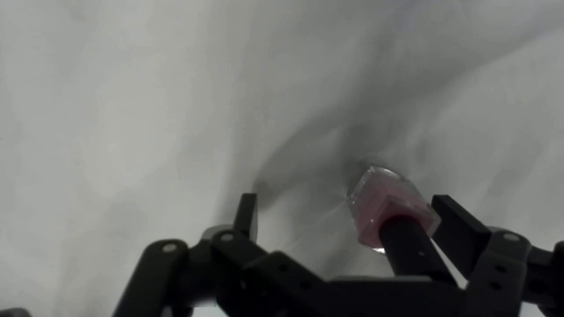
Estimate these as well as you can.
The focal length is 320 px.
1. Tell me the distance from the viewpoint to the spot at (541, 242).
18.6 centimeters
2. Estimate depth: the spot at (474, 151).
17.4 centimeters
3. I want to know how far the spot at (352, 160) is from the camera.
17.6 centimeters
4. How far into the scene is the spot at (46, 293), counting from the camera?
19.7 centimeters
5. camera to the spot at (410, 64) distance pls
16.5 centimeters
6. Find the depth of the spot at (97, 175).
18.0 centimeters
